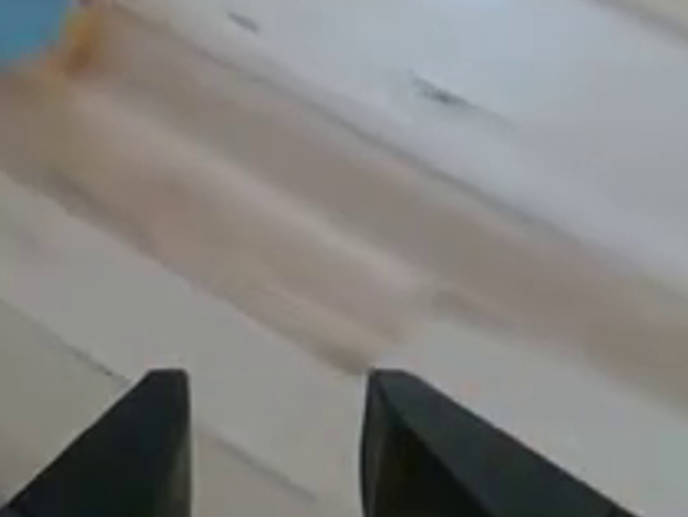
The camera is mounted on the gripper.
Find out if pixel (650, 37) is farther than 20 centimeters from the camera
Write 1 for yes and 0 for no. -> 1
Find out if pixel (51, 284) is farther than 90 centimeters from the camera
Write 1 for yes and 0 for no. -> 0
Find out if pixel (87, 176) is farther than 17 centimeters from the camera
Write 1 for yes and 0 for no. -> 1
Find out if pixel (225, 60) is farther than 18 centimeters from the camera
Write 1 for yes and 0 for no. -> 1
Find out if pixel (449, 370) is farther than 20 centimeters from the camera
Write 1 for yes and 0 for no. -> 1
Find out if pixel (636, 439) is farther than 60 centimeters from the camera
Write 1 for yes and 0 for no. -> 0
What distance separates pixel (679, 41) from the camera, in centimeters? -> The camera is 38.3 centimeters from pixel (679, 41).
